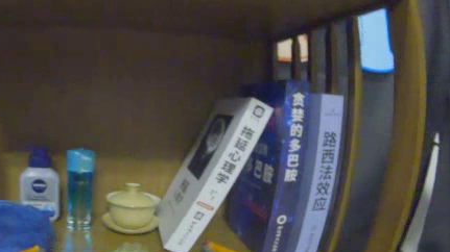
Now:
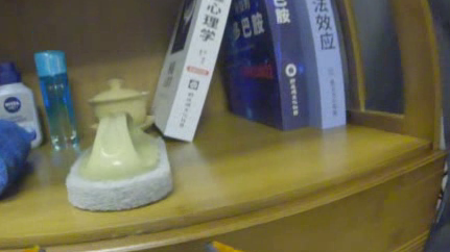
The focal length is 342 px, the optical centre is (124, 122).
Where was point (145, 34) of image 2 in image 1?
[168, 137]
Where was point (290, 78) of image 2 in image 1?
[279, 225]
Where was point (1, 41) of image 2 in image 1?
[39, 118]
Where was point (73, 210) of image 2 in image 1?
out of view
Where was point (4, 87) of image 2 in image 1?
[35, 170]
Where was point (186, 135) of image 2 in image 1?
[181, 251]
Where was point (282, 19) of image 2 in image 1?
[289, 178]
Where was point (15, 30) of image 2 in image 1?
[53, 105]
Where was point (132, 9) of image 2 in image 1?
[164, 112]
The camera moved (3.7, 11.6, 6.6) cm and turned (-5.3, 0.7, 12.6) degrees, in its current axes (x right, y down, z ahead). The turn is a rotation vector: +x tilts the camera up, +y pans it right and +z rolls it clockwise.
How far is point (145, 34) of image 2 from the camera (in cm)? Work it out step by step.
Same point in image 1: (168, 137)
Lens distortion: too large to triangulate
Depth by eye ~ 51.4 cm
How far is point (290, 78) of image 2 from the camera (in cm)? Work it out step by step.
Same point in image 1: (279, 225)
Lens distortion: too large to triangulate
Depth by eye ~ 32.4 cm
